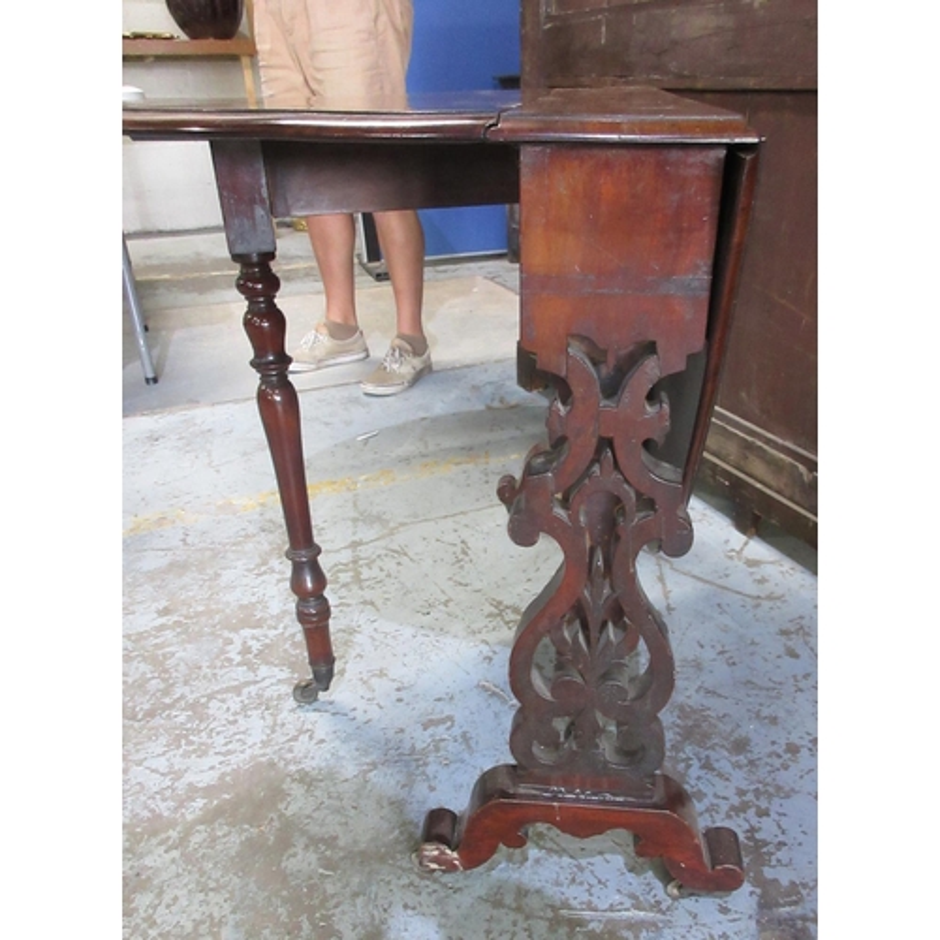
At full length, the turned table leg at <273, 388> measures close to sixty-seven centimetres.
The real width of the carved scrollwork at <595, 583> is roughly eighteen centimetres.
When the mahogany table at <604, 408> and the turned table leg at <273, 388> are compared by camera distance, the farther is the turned table leg.
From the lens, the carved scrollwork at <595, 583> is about one hundred fifteen centimetres away.
